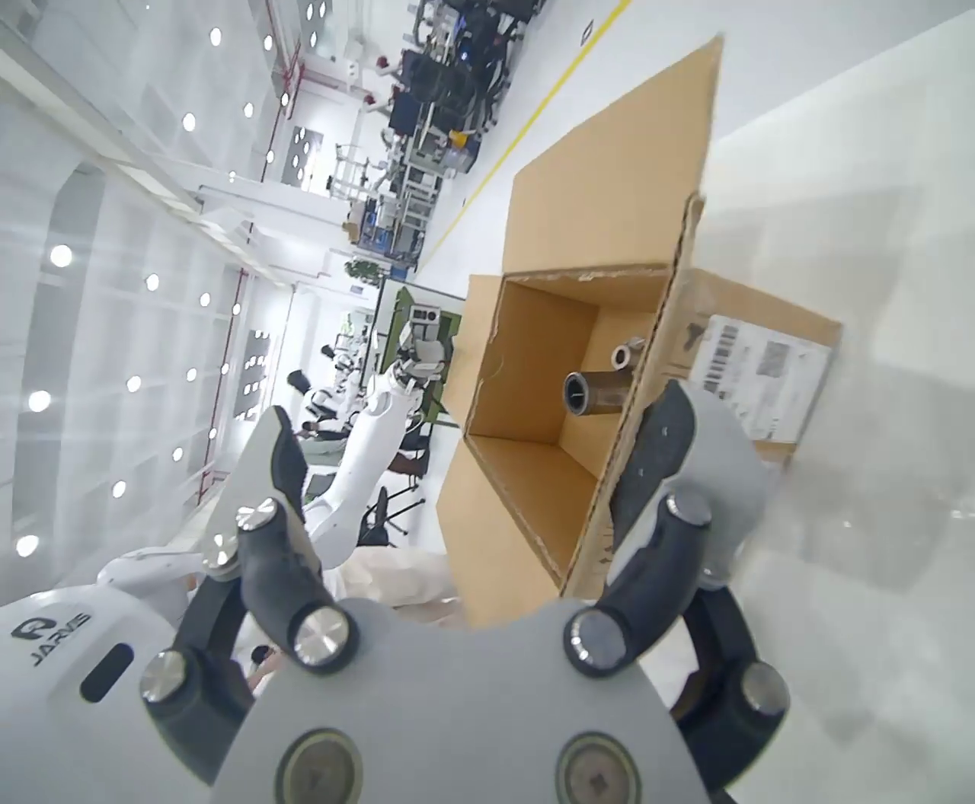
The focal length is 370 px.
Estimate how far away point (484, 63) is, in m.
3.922
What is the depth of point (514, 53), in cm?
382.2
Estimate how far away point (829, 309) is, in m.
0.254
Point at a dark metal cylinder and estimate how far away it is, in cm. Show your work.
Position in the image: (587, 392)
Opposite edges: (597, 371), (599, 413)
Apparent span = √((599 − 597)² + (413 − 371)²) = 42 px
True span ≈ 4.5 cm
Distance = focal length × true span / apparent span = 370 × 4.5 / 42 = 39.6 cm
